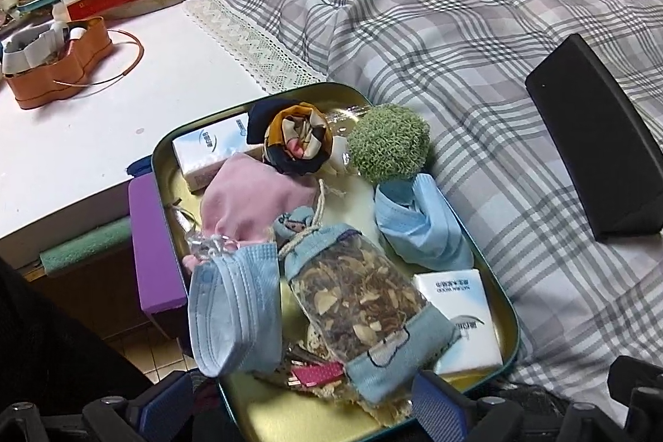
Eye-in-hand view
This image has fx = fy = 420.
The longest measurement of the blue face mask at <414, 217> is around 0.078 m.
The camera sees the blue face mask at <414, 217> at a depth of 0.274 m.
Comparing the white tissue pack at <457, 293> and the plaid bedcover, the smaller distance from the camera belongs to the white tissue pack.
